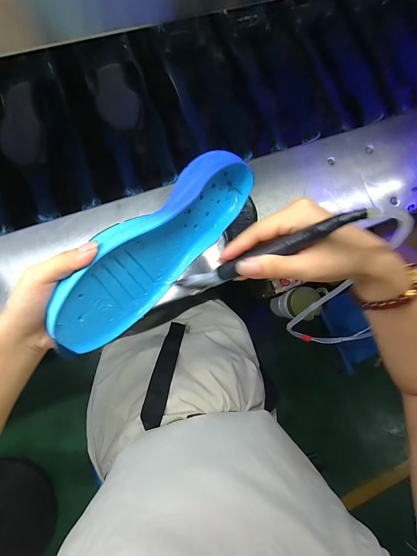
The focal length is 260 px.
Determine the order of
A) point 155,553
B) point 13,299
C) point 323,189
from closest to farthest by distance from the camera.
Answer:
point 155,553 → point 13,299 → point 323,189

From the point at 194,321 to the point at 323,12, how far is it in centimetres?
93.4

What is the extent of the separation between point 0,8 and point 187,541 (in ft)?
2.252

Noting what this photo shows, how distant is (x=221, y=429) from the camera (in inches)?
10.02

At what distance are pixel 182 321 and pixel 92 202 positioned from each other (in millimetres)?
333

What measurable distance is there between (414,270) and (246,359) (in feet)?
0.987

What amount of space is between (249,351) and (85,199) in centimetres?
48.7

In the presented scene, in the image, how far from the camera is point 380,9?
2.596ft

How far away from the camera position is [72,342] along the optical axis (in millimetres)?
232

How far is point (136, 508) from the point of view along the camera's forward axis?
0.585 feet

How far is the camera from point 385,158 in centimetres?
66.3

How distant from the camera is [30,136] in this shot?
18.33 inches

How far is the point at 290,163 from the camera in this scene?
1.949ft

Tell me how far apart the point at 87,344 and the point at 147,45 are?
797mm

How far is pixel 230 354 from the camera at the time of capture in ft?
1.478

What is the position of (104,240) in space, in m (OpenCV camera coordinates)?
(-0.094, -0.034, 0.232)

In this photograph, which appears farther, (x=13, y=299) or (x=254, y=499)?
(x=13, y=299)

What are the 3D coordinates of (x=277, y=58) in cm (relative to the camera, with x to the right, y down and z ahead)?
(19.7, -62.7, 74.7)

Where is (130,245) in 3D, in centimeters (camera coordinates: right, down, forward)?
(-7.8, -3.2, 25.5)

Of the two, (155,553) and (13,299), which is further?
(13,299)

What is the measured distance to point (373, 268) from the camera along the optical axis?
0.204 meters

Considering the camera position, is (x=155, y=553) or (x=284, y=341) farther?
(x=284, y=341)

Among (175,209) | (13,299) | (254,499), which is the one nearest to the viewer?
(254,499)
